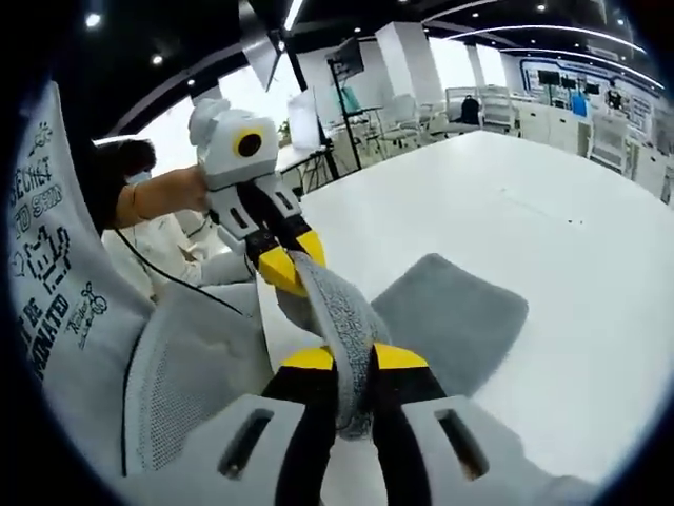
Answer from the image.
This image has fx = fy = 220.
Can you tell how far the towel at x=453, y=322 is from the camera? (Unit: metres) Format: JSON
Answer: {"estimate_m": 0.246}
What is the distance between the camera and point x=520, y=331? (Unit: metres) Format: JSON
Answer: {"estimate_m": 0.197}
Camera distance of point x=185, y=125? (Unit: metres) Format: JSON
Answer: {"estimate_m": 3.153}
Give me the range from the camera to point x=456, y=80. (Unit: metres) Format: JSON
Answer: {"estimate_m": 3.867}
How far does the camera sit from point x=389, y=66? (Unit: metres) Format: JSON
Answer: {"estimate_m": 3.478}
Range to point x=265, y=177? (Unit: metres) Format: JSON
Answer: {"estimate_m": 0.216}
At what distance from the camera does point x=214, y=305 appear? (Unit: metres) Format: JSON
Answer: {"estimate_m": 0.288}
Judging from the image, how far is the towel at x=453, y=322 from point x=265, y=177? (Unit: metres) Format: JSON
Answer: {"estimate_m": 0.278}
